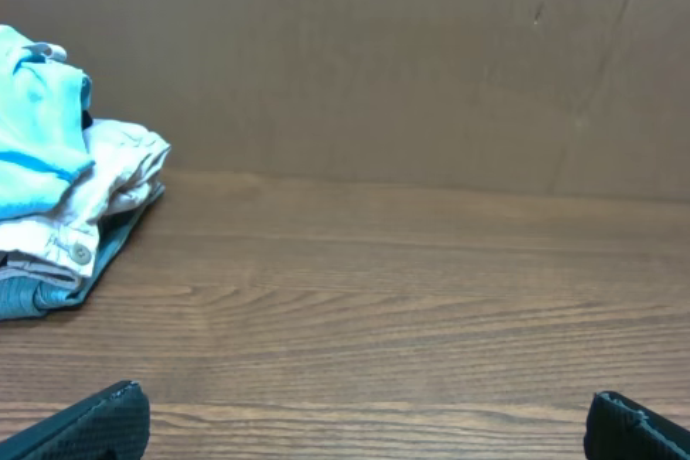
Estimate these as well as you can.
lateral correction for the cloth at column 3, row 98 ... left
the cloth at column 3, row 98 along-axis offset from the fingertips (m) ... 0.26
